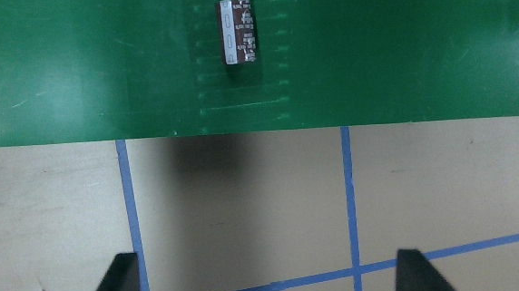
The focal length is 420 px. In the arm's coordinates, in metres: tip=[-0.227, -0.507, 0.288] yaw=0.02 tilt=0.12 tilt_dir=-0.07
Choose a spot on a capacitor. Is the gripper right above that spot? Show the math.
Capacitor: at (237, 32)
Where the gripper would land: (209, 131)
Error right in the image ≈ 0.019 m
Error up in the image ≈ 0.100 m
Image right, in the arm's axes = (cos(yaw), sin(yaw)) = (cos(0.02), sin(0.02)) = (1.000, 0.020)
Image up, in the arm's axes = (-sin(yaw), cos(yaw)) = (-0.020, 1.000)
Move = error right * image right + error up * image up = 0.019 * (1.000, 0.020) + 0.100 * (-0.020, 1.000) = (0.017, 0.100) m
Target = tip + move = (-0.227, -0.507) + (0.017, 0.100) = (-0.210, -0.407) m
Distance to move = sqrt(0.017^2 + 0.100^2) = 0.101 m
Lined up (within 0.02 m)? 0.101 >= 0.02, so no
